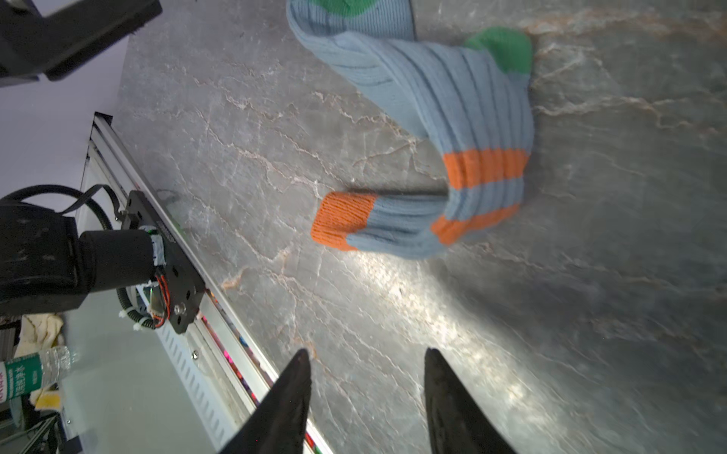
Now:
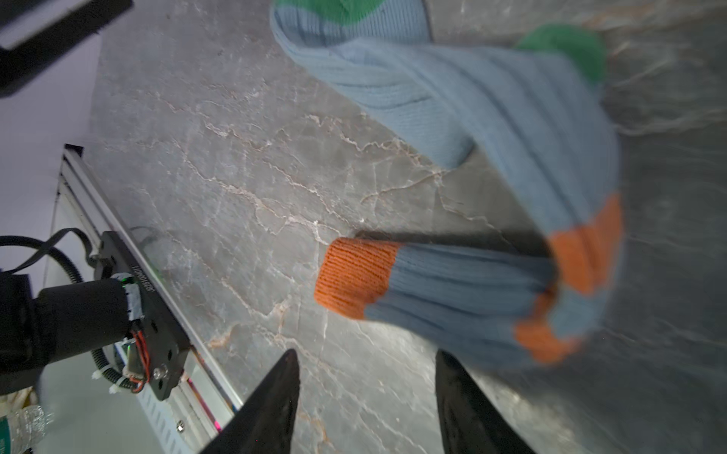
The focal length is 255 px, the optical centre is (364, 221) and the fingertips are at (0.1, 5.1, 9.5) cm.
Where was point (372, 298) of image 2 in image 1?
[353, 230]
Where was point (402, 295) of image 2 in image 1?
[375, 228]
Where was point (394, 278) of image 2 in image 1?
[371, 218]
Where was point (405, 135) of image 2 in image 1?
[386, 109]
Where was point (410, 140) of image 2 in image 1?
[390, 114]
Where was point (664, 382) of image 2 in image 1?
[558, 296]
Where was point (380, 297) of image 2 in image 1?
[359, 230]
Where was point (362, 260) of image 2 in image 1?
[349, 206]
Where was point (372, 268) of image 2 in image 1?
[356, 212]
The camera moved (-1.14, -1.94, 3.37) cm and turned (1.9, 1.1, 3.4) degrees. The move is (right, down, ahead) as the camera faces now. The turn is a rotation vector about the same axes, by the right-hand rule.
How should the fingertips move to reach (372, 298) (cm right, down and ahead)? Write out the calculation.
Match in image 1: (353, 230)
Lens distortion: small, but non-square pixels can throw off triangulation
Depth ≈ 12.1 cm
Right of the camera ≈ 0.3 cm
Down from the camera ≈ 3.4 cm
Offset = (right, down, depth) - fingertips = (0.3, 3.4, 12.1) - (0.1, 5.1, 9.5) = (0.2, -1.7, 2.6) cm
Would the fingertips close on that exact spot? no
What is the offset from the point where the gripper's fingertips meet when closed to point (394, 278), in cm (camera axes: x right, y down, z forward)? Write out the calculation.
Match in image 1: (371, 218)
Lens distortion: small, but non-square pixels can throw off triangulation
Depth ≈ 11.9 cm
Right of the camera ≈ 1.4 cm
Down from the camera ≈ 2.5 cm
Offset = (right, down, depth) - fingertips = (1.4, 2.5, 11.9) - (0.1, 5.1, 9.5) = (1.3, -2.6, 2.4) cm
Would the fingertips close on that exact spot? no
